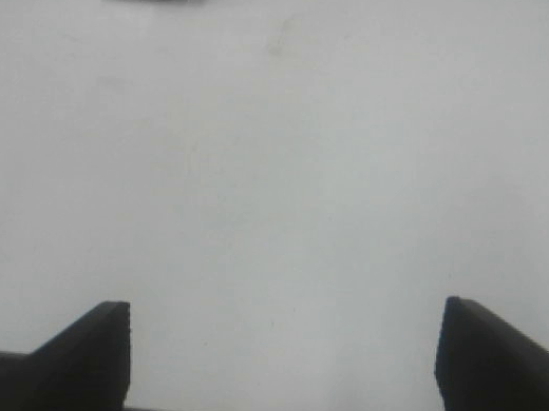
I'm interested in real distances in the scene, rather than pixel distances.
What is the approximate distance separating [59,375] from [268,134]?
0.356 meters

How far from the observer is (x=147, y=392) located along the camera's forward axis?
1.100 feet

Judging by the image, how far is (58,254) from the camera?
38.0 cm

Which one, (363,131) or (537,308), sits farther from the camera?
(363,131)

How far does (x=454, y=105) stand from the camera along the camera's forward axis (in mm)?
446

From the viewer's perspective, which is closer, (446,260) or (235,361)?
(235,361)

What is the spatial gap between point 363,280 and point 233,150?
0.146 m

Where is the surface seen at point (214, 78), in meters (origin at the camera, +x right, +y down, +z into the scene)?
(-0.052, -0.110, 0.457)

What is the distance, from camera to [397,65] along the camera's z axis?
0.466 meters

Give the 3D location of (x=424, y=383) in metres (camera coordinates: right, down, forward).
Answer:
(0.096, 0.113, 0.337)

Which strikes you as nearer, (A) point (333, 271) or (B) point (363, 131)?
(A) point (333, 271)

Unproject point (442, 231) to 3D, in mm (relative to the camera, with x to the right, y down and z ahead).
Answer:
(125, 19, 389)

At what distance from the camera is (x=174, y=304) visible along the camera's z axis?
363mm

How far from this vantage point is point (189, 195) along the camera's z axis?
403 mm

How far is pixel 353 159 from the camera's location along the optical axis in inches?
16.49

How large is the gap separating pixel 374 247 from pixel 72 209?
225 millimetres

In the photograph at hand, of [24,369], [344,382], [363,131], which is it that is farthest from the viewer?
[363,131]

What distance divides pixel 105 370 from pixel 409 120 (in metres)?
0.378

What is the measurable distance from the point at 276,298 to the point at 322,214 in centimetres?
7.4

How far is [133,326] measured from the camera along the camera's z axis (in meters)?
0.356

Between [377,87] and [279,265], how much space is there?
0.185 metres

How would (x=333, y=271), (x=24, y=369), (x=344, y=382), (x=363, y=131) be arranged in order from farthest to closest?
(x=363, y=131)
(x=333, y=271)
(x=344, y=382)
(x=24, y=369)

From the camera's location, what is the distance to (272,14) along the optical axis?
49.3 centimetres
